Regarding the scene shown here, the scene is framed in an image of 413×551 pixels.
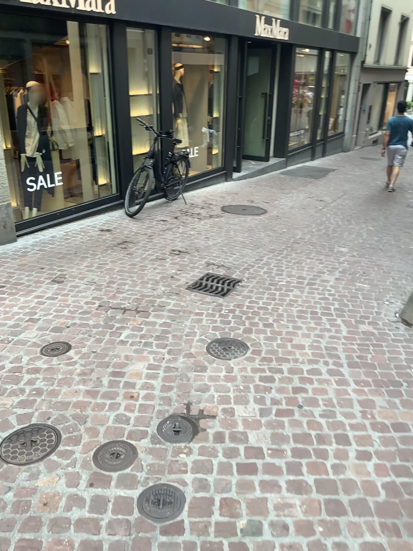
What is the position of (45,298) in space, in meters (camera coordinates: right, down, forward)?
(-1.35, 0.19, 3.95)

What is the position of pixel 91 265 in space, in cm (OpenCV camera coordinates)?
(-115, -10, 473)

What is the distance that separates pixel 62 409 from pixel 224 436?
89 cm

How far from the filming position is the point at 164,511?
196cm

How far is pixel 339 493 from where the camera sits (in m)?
2.04

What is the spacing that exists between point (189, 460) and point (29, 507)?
71 centimetres

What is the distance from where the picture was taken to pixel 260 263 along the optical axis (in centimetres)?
493

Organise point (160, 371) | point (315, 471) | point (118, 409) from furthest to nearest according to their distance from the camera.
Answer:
1. point (160, 371)
2. point (118, 409)
3. point (315, 471)

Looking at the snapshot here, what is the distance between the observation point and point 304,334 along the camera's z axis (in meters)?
3.43

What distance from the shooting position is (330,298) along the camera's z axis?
13.3 ft

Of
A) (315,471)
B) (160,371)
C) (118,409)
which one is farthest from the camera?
(160,371)

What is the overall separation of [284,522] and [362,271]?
317 centimetres

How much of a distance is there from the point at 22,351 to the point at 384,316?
2680 mm

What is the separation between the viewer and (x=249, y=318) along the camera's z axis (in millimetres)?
3689

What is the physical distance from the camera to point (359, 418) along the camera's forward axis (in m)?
2.51

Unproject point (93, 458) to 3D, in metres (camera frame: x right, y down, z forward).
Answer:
(-0.53, 0.86, 2.23)

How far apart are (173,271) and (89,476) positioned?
8.79 feet

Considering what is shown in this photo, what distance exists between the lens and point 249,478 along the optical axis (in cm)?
212

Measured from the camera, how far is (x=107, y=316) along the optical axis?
3670 mm

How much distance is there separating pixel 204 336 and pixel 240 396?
30.1 inches

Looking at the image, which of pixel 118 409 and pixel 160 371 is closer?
pixel 118 409
